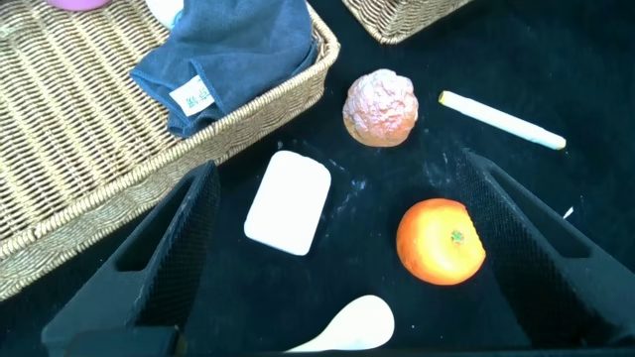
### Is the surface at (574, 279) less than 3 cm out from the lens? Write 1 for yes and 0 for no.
0

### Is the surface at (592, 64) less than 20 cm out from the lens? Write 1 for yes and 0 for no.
0

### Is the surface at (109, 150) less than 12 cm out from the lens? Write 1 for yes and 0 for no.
0

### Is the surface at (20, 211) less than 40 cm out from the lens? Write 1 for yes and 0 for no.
1

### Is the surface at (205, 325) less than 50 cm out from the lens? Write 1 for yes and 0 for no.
1

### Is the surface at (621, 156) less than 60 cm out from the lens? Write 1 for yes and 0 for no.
1

